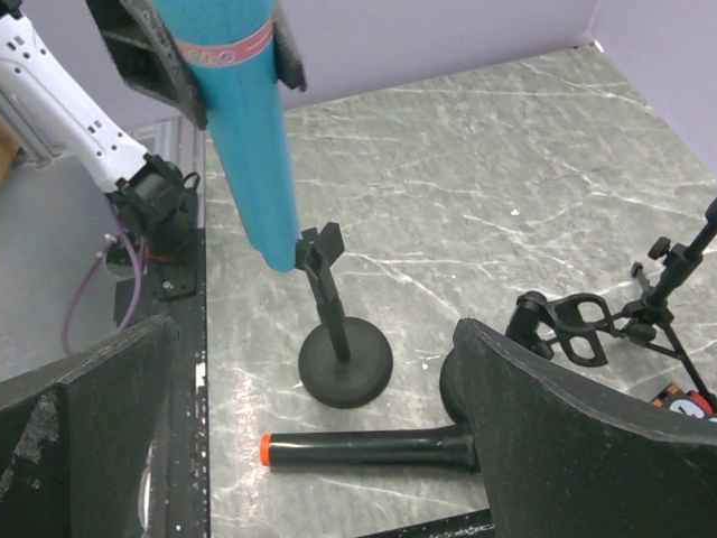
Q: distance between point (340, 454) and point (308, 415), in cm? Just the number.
7.1
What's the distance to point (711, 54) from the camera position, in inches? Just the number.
25.7
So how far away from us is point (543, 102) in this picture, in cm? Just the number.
79.5
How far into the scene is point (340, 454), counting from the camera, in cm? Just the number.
48.3
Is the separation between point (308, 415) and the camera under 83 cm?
Yes
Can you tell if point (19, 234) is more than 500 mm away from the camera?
Yes
